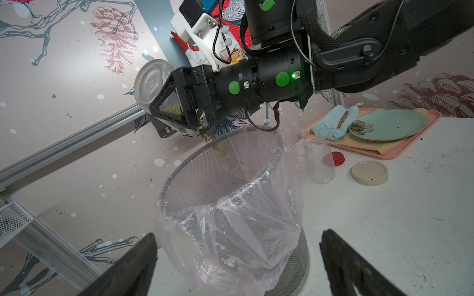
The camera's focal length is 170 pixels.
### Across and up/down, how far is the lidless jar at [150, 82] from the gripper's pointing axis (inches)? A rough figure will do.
In the end effector's frame, pointing the fingers straight at the lidless jar at [150, 82] calls for a shift of 5 inches to the left and 2 inches up.

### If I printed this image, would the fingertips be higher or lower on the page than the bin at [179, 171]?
The fingertips are lower in the image.

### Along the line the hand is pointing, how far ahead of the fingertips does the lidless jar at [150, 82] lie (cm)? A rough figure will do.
That'd be 20 centimeters.

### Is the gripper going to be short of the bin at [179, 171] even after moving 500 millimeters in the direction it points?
No.

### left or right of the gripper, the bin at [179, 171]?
Should be left.

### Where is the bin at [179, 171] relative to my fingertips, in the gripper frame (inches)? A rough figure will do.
The fingertips will meet the bin at [179, 171] after a gripper-frame move of 5 inches to the left, 5 inches down and 9 inches forward.

